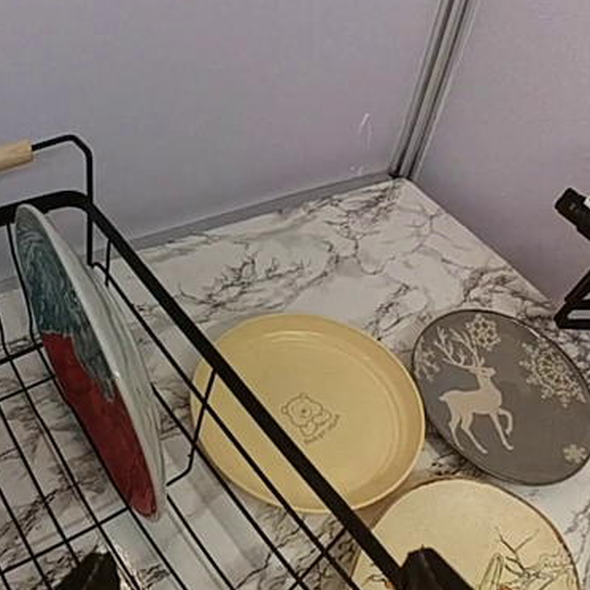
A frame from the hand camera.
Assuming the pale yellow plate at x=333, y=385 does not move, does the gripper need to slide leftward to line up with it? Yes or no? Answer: No
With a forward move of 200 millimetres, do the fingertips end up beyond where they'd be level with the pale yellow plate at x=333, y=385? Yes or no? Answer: No
